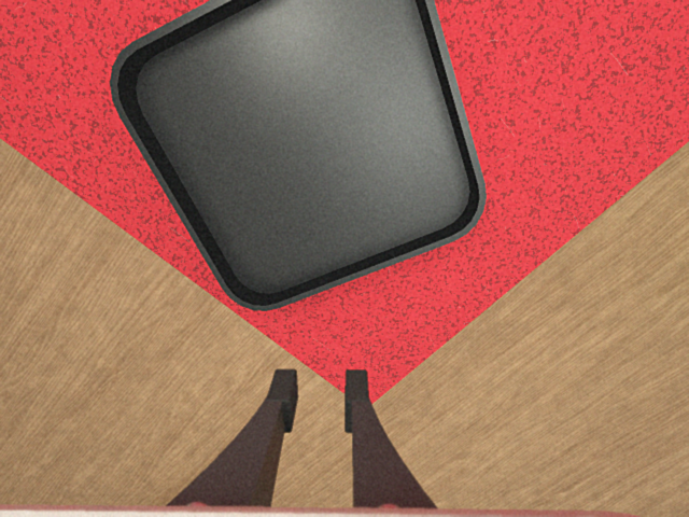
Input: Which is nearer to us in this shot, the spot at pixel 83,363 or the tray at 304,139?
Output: That's the tray at 304,139.
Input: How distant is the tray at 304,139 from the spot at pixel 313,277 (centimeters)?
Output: Roughly 15 cm.
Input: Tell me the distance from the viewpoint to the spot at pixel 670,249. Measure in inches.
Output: Around 46 in.
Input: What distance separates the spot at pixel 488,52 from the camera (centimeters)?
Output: It's roughly 34 cm from the lens.
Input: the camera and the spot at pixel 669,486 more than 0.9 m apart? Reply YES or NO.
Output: YES
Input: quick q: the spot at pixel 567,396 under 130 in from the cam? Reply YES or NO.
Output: YES
